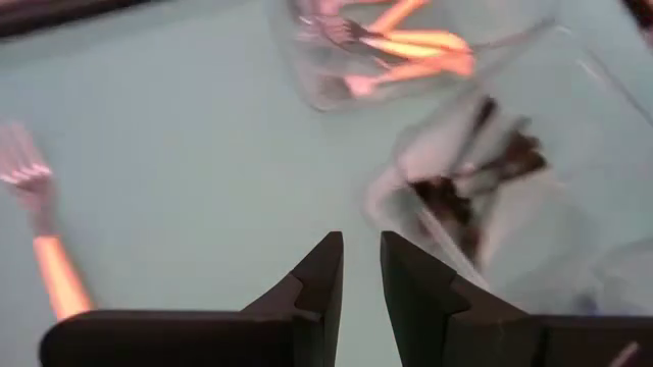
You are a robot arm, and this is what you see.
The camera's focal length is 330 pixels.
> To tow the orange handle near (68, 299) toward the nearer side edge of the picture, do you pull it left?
Yes
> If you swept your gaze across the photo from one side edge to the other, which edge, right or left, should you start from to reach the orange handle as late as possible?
Right
